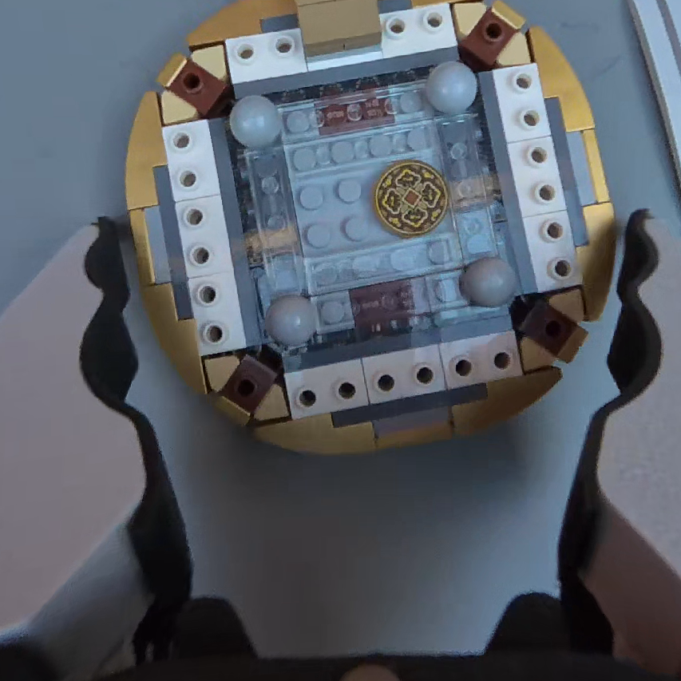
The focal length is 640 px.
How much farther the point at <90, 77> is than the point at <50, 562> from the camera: 7.9 cm.
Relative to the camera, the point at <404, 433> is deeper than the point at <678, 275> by 3.0 cm.
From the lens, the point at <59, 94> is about 15.0 cm away.
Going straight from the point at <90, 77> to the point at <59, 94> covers 0.8 cm.
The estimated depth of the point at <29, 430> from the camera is 8.4 cm.
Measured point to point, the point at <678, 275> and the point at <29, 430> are 9.9 cm apart.
